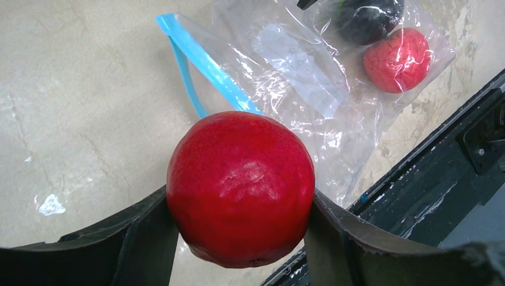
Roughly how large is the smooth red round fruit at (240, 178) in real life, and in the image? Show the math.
True size ~ 6.6 cm
Edges: (223, 266), (254, 114)
Size in pixels = sqrt((254 - 223)**2 + (266 - 114)**2) = 155 px
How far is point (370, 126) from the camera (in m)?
0.317
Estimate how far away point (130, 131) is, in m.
0.230
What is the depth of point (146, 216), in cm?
9.1
